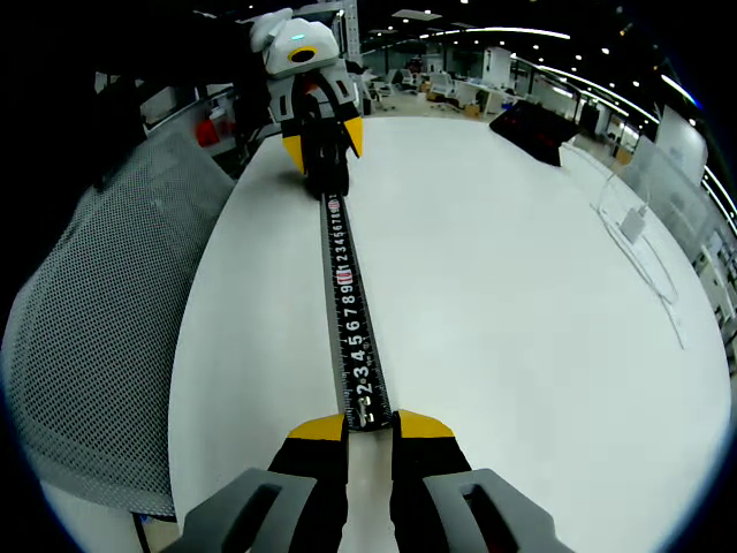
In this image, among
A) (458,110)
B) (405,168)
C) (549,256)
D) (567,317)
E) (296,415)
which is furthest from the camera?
(458,110)

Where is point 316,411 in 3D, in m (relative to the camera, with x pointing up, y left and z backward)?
(-0.069, 0.031, -0.128)

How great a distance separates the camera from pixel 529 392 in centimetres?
12.3

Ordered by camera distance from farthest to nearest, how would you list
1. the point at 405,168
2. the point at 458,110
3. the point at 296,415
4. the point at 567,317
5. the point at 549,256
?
the point at 458,110, the point at 405,168, the point at 549,256, the point at 567,317, the point at 296,415

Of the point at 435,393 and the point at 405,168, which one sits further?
the point at 405,168

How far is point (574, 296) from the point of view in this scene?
16.0cm

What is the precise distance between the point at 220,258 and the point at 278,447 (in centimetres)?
18.1

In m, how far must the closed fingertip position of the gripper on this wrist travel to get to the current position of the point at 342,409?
0.02

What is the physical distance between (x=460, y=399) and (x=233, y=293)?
186 millimetres

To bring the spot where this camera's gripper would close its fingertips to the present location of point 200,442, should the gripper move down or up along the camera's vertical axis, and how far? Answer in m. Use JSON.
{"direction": "down", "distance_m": 0.039}

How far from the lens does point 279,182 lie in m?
0.28

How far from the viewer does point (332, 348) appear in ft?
0.49

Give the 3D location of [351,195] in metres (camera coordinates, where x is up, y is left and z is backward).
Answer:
(0.105, 0.020, -0.249)

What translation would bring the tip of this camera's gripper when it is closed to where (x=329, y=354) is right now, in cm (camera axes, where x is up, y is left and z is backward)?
(2.3, 2.9, -2.3)

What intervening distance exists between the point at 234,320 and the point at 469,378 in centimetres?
17.0

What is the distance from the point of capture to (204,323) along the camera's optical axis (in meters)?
0.17

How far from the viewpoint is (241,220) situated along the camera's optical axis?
241 mm

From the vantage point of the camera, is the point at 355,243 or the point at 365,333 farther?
the point at 355,243

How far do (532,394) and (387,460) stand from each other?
9.9 centimetres

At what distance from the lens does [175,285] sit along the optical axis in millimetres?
197

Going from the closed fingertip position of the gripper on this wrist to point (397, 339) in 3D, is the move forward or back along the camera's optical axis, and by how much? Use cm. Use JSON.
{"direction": "forward", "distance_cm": 2.7}

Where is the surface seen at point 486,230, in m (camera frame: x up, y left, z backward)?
(0.059, -0.111, -0.208)

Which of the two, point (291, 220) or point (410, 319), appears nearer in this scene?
point (410, 319)

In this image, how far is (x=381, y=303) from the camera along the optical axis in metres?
0.17

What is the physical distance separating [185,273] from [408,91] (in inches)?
203.13

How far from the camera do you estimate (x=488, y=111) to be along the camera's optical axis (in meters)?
2.77

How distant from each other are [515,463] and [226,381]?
7.54 inches
